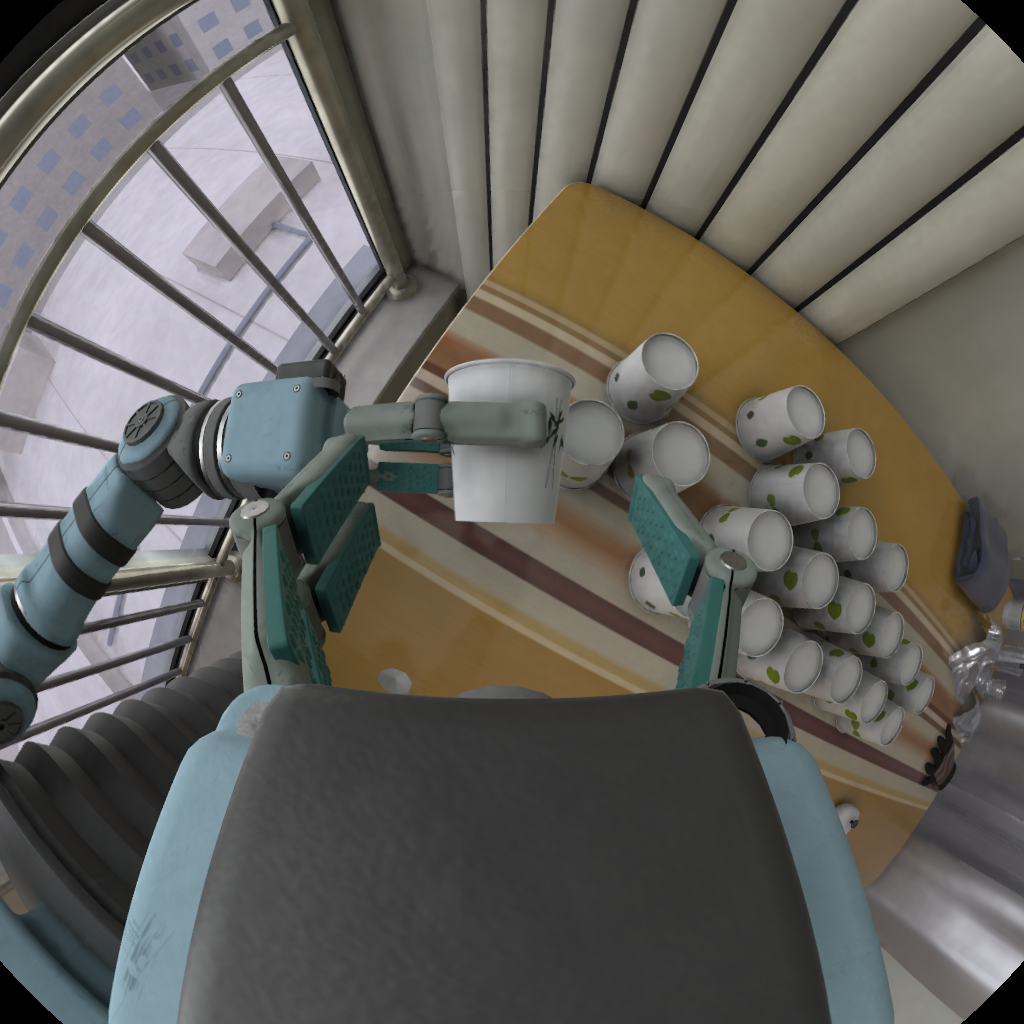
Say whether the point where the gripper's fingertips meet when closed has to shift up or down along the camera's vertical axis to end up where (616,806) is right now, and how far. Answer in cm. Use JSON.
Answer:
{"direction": "down", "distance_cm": 1.5}

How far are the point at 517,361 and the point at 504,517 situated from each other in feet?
0.25

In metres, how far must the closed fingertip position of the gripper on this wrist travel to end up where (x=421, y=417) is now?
0.06

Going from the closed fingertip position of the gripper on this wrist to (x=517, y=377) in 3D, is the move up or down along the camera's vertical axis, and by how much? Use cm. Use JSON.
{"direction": "up", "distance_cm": 6.4}

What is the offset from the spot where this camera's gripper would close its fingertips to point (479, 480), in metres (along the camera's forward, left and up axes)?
(0.063, 0.012, 0.014)

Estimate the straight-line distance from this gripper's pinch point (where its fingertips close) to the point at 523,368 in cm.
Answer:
9.0

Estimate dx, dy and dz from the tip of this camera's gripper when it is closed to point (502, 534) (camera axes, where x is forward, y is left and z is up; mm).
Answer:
(239, 5, -21)

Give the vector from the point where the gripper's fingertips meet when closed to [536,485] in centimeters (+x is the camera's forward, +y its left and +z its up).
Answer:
(6.4, -1.5, 1.2)

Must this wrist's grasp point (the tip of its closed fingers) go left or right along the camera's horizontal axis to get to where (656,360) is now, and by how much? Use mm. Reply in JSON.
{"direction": "right", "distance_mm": 122}

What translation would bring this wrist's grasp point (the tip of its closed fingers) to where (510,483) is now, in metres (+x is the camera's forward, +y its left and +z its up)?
(0.061, -0.002, 0.013)

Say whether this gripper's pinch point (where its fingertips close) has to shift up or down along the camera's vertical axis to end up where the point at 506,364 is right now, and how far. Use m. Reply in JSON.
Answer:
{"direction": "up", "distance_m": 0.070}

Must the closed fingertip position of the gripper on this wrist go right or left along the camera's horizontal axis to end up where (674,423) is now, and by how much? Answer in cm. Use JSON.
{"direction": "right", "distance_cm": 13.3}

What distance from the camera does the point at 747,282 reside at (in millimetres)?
394

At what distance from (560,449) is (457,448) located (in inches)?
2.06

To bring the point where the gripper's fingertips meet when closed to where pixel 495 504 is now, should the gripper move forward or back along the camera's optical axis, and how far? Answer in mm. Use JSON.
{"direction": "forward", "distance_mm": 61}

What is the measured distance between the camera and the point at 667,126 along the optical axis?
0.27m

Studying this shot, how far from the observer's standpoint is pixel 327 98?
1.023 ft

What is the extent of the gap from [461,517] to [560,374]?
88mm

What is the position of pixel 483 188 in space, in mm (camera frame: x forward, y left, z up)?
(506, 45, 509)

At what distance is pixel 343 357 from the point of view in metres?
0.88
